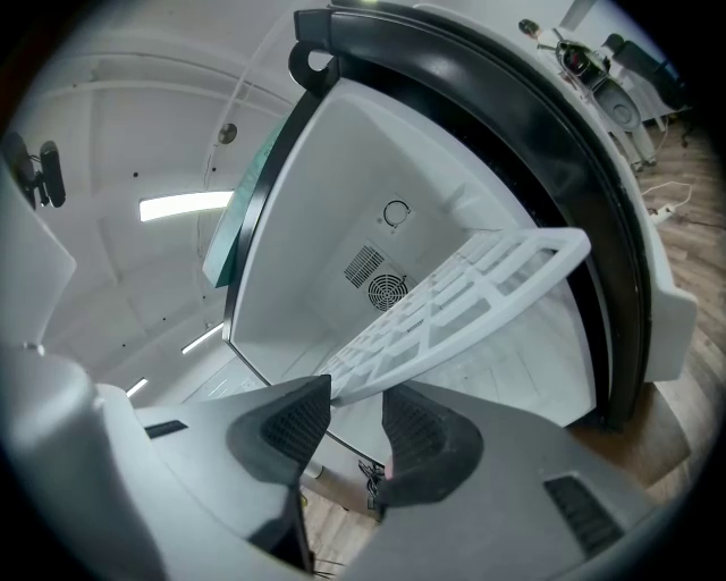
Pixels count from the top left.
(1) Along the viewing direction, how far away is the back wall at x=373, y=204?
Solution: About 11 in.
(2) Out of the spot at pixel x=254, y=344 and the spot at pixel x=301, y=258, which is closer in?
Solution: The spot at pixel x=301, y=258.
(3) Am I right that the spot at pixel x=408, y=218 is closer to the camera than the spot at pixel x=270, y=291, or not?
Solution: No.
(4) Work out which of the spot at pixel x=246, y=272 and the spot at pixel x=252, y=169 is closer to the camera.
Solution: The spot at pixel x=252, y=169.
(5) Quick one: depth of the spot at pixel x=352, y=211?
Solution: About 10 in.
